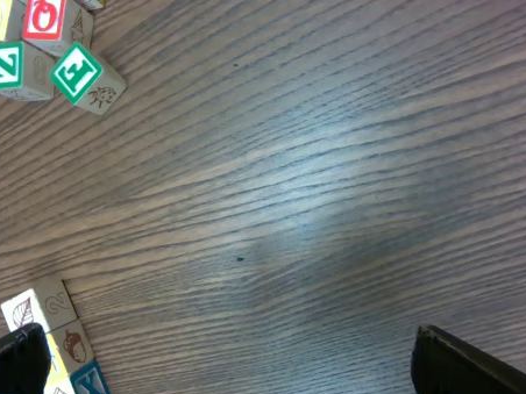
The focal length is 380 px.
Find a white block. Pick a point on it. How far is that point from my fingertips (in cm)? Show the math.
Where the fingertips would meet: at (227, 345), depth ≈ 9.5 cm
White block: at (41, 306), depth ≈ 24.0 cm
Ahead = object depth - fingertip depth = 24.0 - 9.5 = 14.5 cm
Right of the fingertips ≈ -11.9 cm
Down from the fingertips ≈ 2.8 cm
Total distance = sqrt(ahead^2 + right^2 + down^2) = sqrt(14.5^2 + (-11.9)^2 + 2.8^2) = 19.0 cm
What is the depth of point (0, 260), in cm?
28.4
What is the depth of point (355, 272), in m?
0.22
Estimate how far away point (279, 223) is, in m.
0.23
